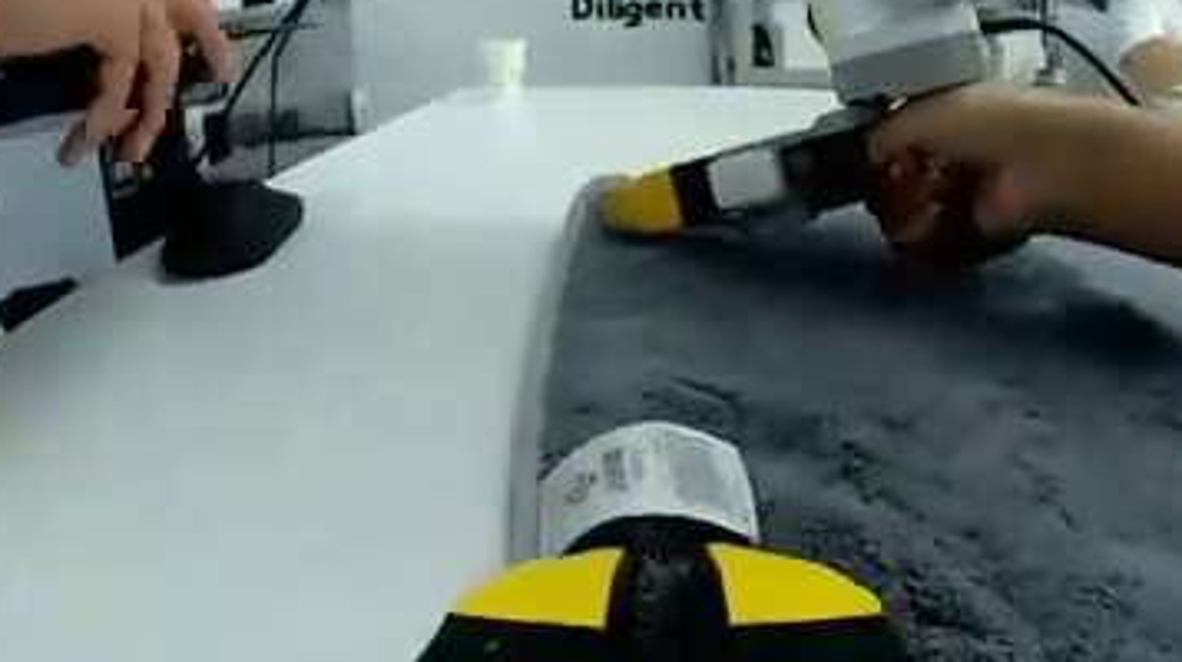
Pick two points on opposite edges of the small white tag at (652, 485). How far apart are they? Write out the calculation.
Physical size ≈ 4.4 cm
Opposite edges: (540, 493), (745, 479)
Apparent size = √((745 − 540)² + (493 − 479)²) = 205 px
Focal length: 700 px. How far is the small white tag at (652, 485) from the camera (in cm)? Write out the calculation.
Distance = focal length × physical size ÷ apparent size = 700 × 4.4 ÷ 205 = 15.0 cm
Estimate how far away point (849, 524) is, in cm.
13.6
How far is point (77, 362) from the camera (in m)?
0.196
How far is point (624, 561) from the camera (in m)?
0.107
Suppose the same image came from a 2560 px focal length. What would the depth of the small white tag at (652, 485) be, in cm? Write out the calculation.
Distance = focal length × physical size ÷ apparent size = 2560 × 4.4 ÷ 205 = 54.9 cm
